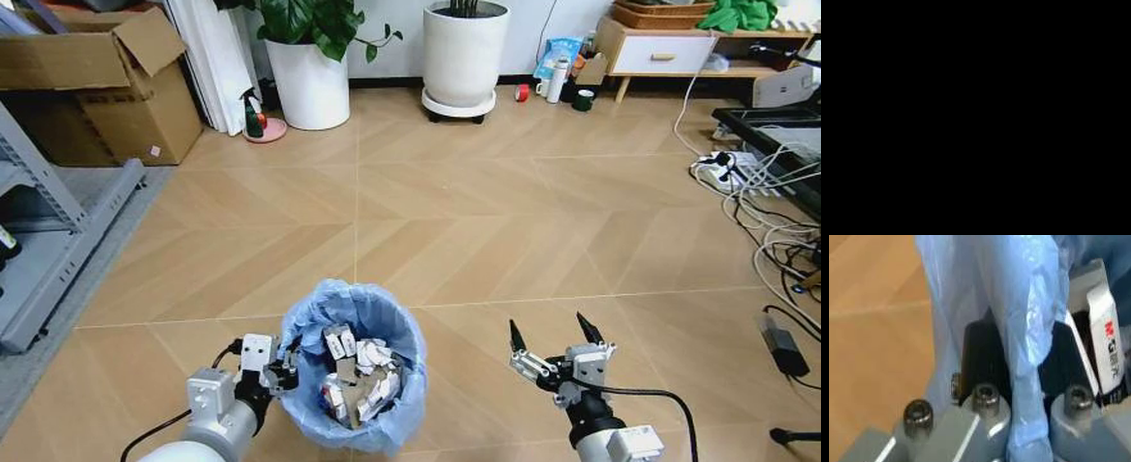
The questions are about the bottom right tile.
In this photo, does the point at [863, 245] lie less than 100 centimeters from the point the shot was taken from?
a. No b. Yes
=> b
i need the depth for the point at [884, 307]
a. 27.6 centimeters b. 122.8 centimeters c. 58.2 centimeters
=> c
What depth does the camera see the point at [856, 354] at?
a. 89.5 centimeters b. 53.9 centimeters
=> b
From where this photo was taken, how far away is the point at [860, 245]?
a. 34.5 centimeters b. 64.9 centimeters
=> b
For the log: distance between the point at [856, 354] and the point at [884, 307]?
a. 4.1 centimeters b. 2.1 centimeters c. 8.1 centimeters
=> c
